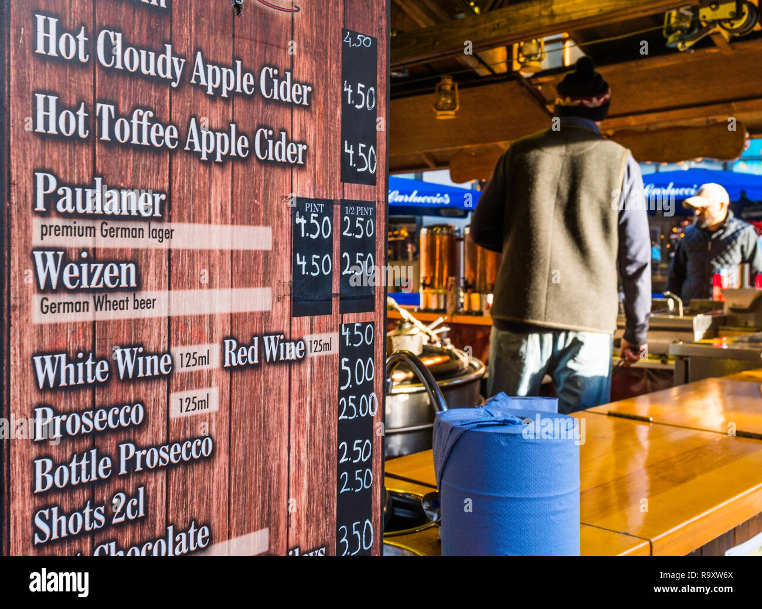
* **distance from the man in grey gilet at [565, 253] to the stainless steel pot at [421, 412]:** 76 centimeters
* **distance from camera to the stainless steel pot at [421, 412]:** 330 centimeters
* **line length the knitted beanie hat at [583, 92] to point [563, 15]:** 115 centimeters
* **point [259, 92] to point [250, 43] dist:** 9 centimeters
